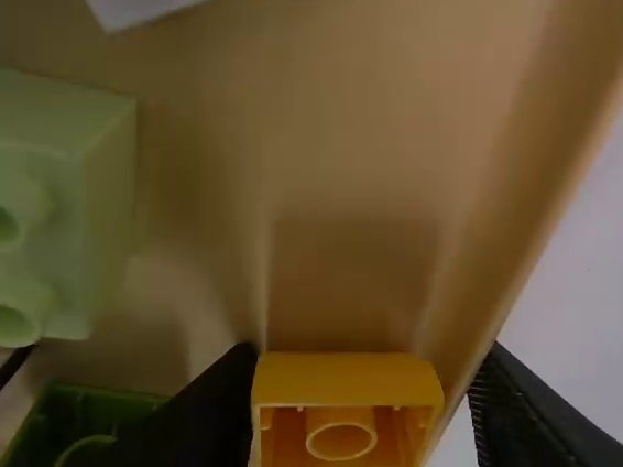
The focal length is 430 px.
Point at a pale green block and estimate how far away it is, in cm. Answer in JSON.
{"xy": [78, 203], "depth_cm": 4.8}
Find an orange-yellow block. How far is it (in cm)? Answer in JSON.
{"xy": [347, 379], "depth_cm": 7.2}
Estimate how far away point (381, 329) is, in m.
0.089
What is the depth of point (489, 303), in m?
0.081
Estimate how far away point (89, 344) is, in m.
0.089
